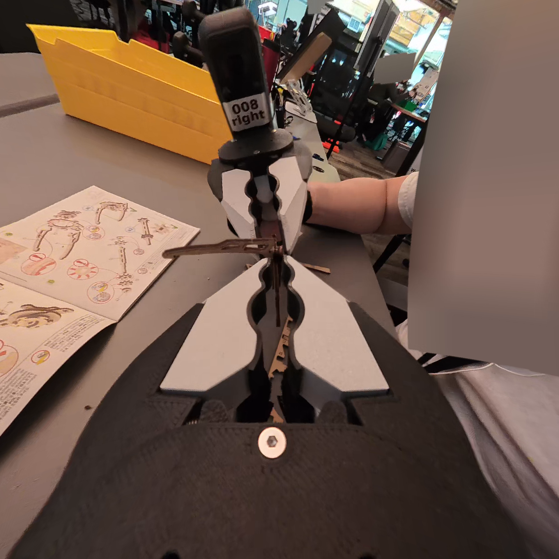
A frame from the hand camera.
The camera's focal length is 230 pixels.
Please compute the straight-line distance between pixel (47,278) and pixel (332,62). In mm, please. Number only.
2627
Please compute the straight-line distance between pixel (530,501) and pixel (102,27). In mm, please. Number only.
5447
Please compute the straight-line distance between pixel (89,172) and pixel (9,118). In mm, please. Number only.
160
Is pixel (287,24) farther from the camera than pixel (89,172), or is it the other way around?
pixel (287,24)
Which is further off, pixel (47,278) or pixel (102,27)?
pixel (102,27)
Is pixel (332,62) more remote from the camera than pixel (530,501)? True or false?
True
